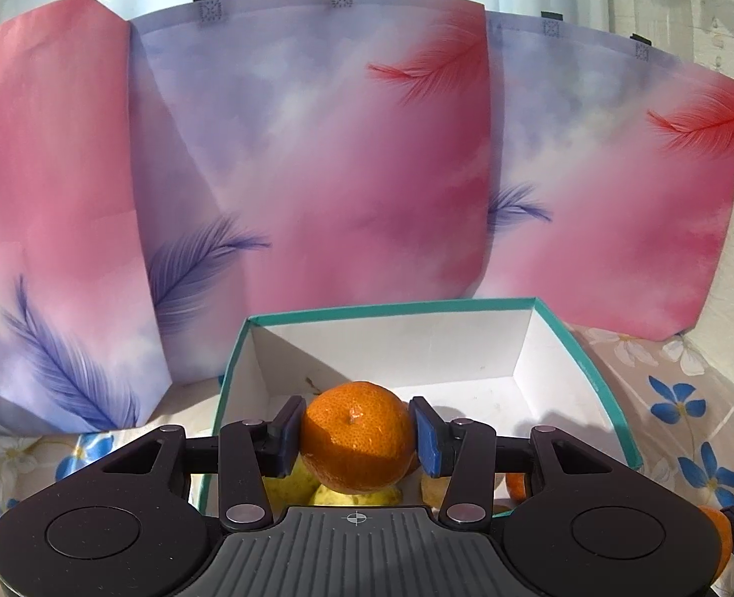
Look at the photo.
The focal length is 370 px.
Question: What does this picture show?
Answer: A black gripper holds an orange citrus fruit in front of a white box with more fruit inside, with colourful hanging sheets behind it.

Question: Measured from the camera, is the spot at x=557, y=159 farther than the spot at x=62, y=432? Answer yes or no.
Answer: Yes.

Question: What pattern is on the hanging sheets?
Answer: They have a feather pattern over soft, cloudy colours.

Question: Need the farther of the orange tangerine at x=356, y=433 and the spot at x=543, y=321 from the camera. Tell me briefly.
Answer: The spot at x=543, y=321 is further away.

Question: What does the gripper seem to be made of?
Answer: It seems to be made mostly of plastic.

Question: From the camera's point of view, is the spot at x=327, y=234 or the spot at x=496, y=526 farther away? Tell me briefly.
Answer: The spot at x=327, y=234 is the farther one.

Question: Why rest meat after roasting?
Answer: Resting helps the meat keep more of its juices when it is cut.

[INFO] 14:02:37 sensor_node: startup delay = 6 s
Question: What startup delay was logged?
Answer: 6 seconds

